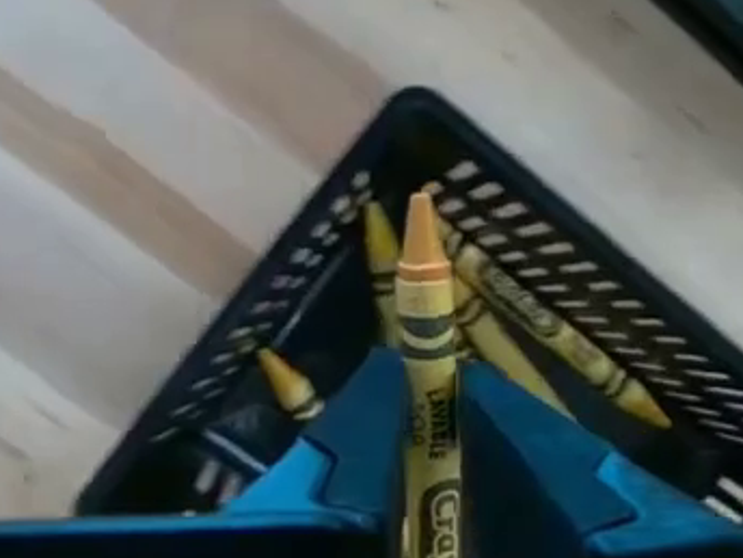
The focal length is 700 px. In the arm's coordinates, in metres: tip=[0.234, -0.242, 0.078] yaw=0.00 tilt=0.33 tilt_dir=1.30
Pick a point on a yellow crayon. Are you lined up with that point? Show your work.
Yellow crayon: at (417, 319)
Where the gripper would land: (393, 322)
Error right in the image ≈ -0.006 m (measured in the arm's xy plane; from this camera angle, the point appears right of the landing spot)
Error up in the image ≈ 0.011 m
Image right, in the arm's axes = (cos(yaw), sin(yaw)) = (cos(0.00), sin(0.00)) = (1.000, 0.000)
Image up, in the arm's axes = (-sin(yaw), cos(yaw)) = (0.000, 1.000)
Move = error right × image right + error up × image up = -0.006 × (1.000, 0.000) + 0.011 × (0.000, 1.000) = (-0.006, 0.011) m
New position = tip + move = (0.234, -0.242) + (-0.006, 0.011) = (0.228, -0.231) m
Distance to move = √((-0.006)² + 0.011²) = 0.013 m
Lined up (within 0.02 m)? 0.013 < 0.02, so yes
